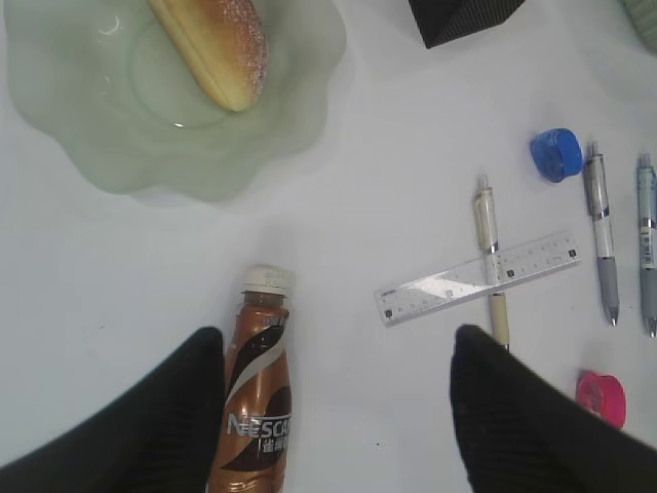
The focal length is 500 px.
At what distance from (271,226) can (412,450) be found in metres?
0.203

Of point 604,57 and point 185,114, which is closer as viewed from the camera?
point 185,114

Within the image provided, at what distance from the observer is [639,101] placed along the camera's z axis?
0.429 metres

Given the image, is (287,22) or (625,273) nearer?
(287,22)

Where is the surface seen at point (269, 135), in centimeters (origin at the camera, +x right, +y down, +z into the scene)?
(-4.6, -7.2, 38.3)

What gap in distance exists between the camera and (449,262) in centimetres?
40.2

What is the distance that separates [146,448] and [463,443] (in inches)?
2.71

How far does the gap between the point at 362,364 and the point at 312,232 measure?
0.109m

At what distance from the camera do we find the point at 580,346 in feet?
1.347

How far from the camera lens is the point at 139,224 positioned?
37.8cm

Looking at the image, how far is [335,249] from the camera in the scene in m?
0.393

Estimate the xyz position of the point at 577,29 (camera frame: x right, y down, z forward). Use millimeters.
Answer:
(207, -168, 427)

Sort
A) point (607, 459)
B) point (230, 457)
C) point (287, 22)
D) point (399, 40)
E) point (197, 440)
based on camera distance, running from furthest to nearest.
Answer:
point (399, 40), point (287, 22), point (230, 457), point (197, 440), point (607, 459)

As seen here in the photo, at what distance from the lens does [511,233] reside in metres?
0.409

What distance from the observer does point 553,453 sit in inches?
2.78

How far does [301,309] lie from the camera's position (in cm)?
38.8

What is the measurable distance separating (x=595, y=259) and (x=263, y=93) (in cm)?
29.9
